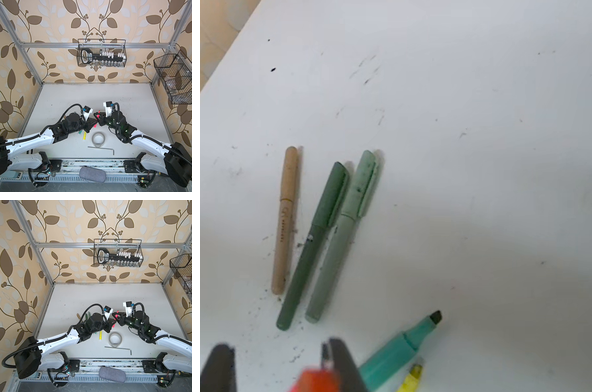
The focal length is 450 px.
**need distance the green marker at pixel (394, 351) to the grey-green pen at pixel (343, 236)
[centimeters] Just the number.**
9.4

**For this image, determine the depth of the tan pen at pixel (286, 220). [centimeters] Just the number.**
40.3

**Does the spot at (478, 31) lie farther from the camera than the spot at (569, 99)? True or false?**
True

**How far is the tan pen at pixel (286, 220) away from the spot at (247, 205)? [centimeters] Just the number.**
7.0

